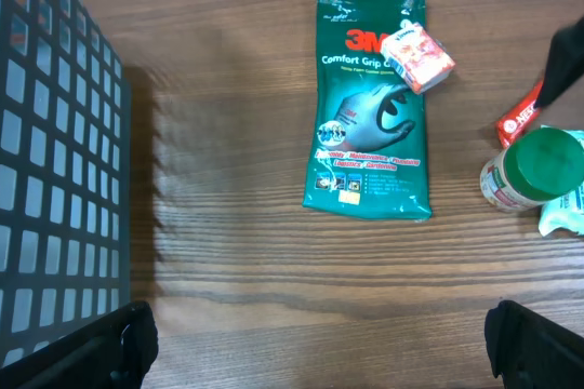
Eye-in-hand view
Relative to the gripper's fingertips, the grey basket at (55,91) is positioned 20.6 centimetres left, 2.7 centimetres up and 20.1 centimetres forward.
Relative to my fingers, the green-capped container at (535,172) is on my right.
Lining my fingers up with the red packet at (516,120) takes a sideways move of 21.9 centimetres right.
Looking down the gripper's axis, the fingertips are behind the green-capped container at (535,172) by 21.8 centimetres.
The forward distance from the fingertips along the gripper's pointing direction to the red packet at (516,120) is 33.0 centimetres.
